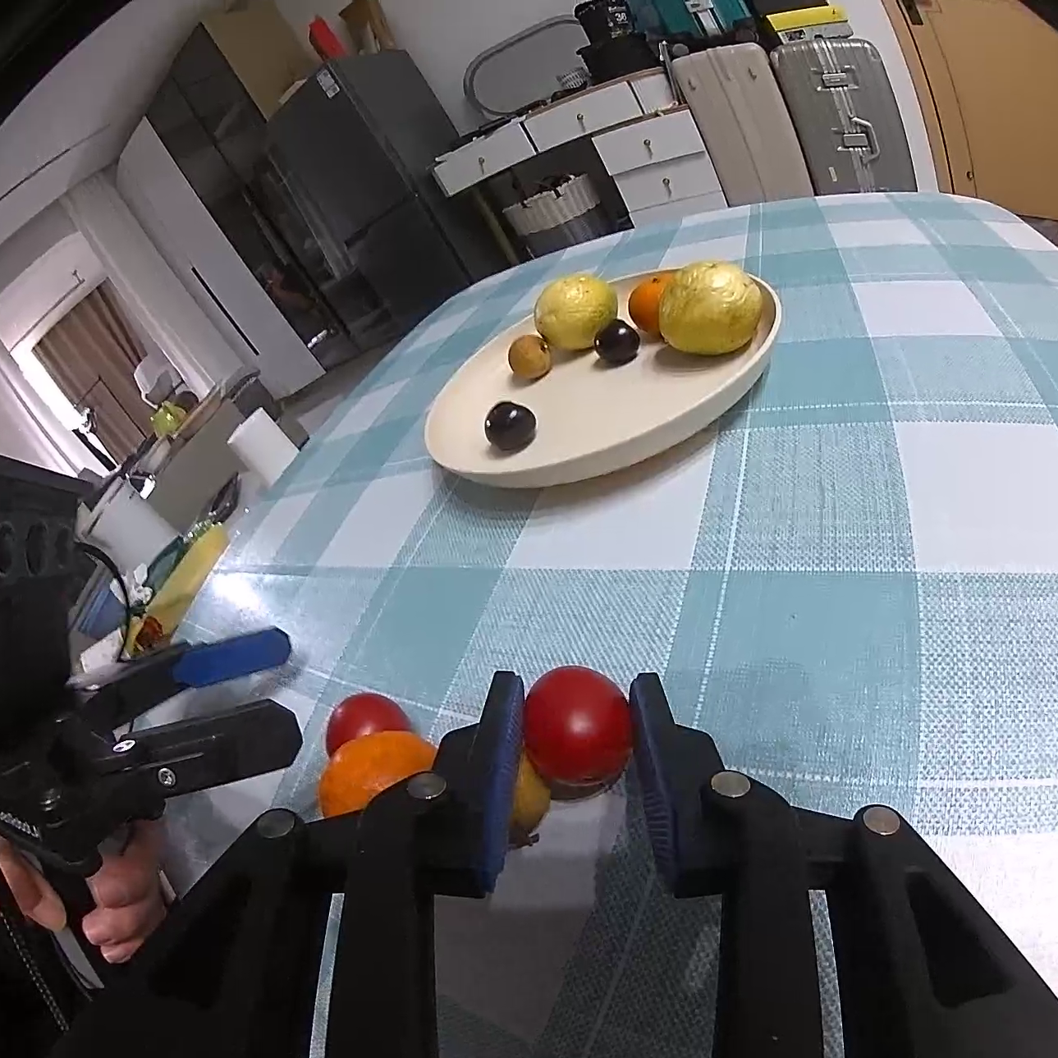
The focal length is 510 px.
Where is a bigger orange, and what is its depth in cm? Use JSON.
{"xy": [370, 765], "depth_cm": 12.1}
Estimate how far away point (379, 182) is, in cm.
153.5
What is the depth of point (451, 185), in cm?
153.0
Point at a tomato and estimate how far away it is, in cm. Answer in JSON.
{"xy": [575, 712], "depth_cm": 11.5}
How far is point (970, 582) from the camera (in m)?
0.12
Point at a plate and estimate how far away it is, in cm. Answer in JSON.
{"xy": [602, 416], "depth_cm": 25.1}
